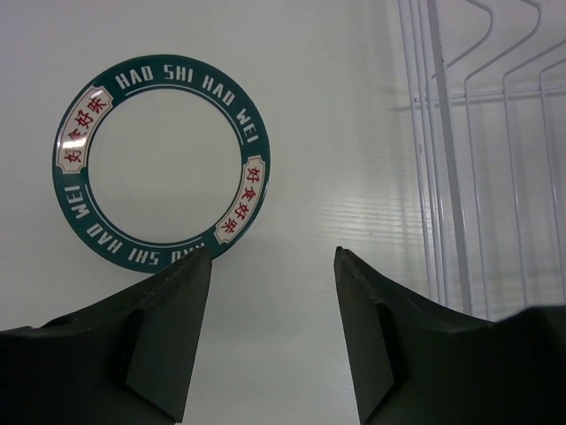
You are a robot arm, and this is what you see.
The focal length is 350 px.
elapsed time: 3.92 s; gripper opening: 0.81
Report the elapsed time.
The elapsed time is 3.92 s.
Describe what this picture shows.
A white plate with a dark green rim bearing lettering and red Chinese characters sits on a pale surface beside a white wire rack, with two black gripper fingers at the bottom of the view.
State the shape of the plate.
Round
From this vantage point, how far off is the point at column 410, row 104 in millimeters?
296 mm
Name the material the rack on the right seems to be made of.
White-coated metal wire
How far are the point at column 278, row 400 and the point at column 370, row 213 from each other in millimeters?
174 mm
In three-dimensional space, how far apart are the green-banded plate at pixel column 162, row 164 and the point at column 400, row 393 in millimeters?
272 mm
